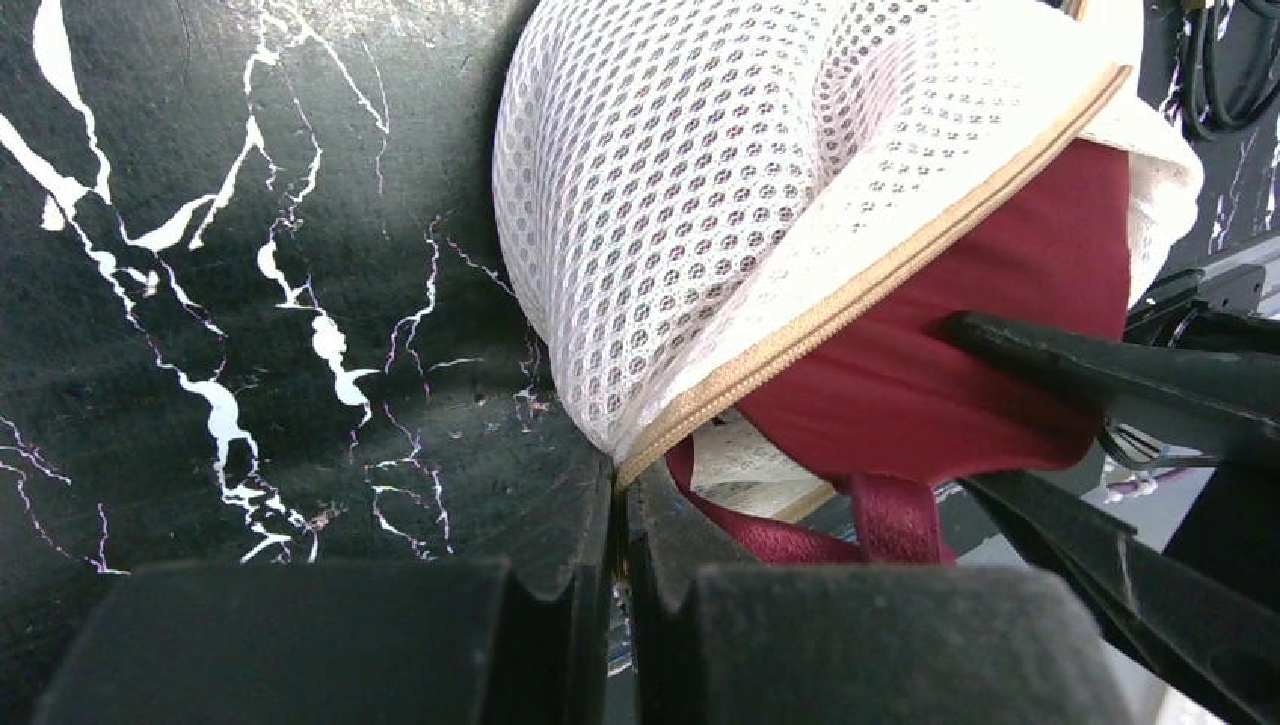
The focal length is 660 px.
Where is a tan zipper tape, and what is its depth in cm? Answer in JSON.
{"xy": [744, 373], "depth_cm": 10.9}
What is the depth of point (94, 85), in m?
0.147
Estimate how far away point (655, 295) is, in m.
0.121
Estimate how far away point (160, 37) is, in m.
0.150
